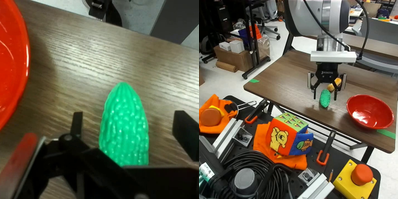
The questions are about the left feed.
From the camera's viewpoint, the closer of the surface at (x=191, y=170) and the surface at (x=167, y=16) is the surface at (x=191, y=170).
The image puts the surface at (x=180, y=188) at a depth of 8.4 centimetres.
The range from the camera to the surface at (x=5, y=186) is 8.1 centimetres.
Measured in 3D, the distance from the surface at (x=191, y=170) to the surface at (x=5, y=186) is 8.3 centimetres.
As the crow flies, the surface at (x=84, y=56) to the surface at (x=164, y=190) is 15.7 centimetres.
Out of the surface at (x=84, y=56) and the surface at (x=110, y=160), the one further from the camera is the surface at (x=84, y=56).
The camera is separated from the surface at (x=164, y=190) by 8.3 centimetres.
